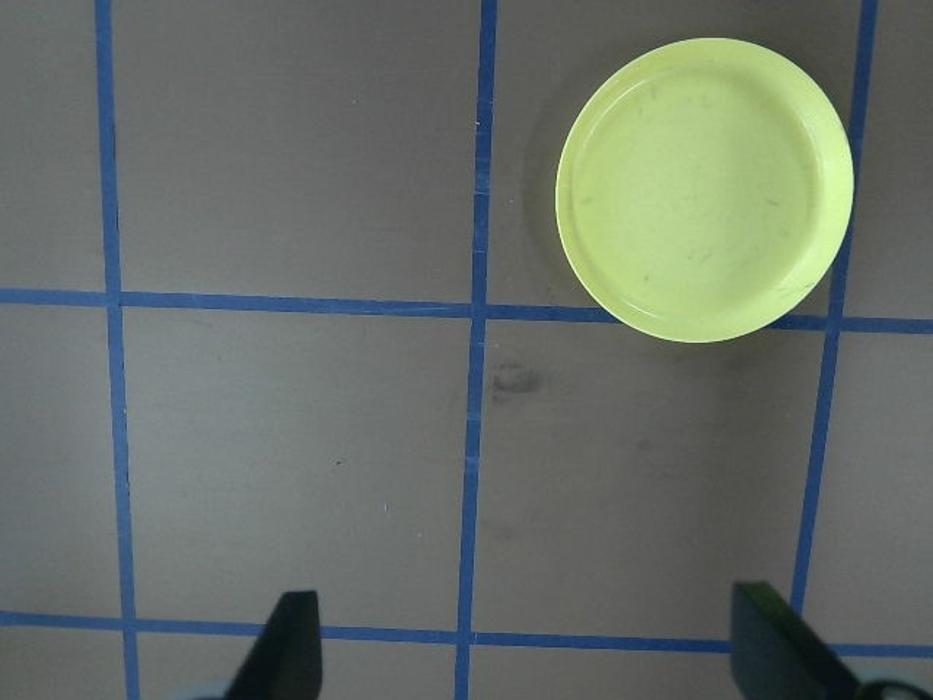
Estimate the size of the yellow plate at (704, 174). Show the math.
Real size: about 18.5 cm
Opposite edges: (704, 38), (704, 340)
Size in pixels = 340 - 38 = 302 px
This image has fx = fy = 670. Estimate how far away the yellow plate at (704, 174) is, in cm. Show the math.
Distance = focal length * real size / size in pixels = 670 * 18.5 / 302 = 41.0 cm
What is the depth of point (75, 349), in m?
0.46
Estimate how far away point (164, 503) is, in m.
0.48
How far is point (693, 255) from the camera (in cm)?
44.1
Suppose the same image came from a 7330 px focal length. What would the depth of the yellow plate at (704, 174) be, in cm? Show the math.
Distance = focal length * real size / size in pixels = 7330 * 18.5 / 302 = 449.0 cm
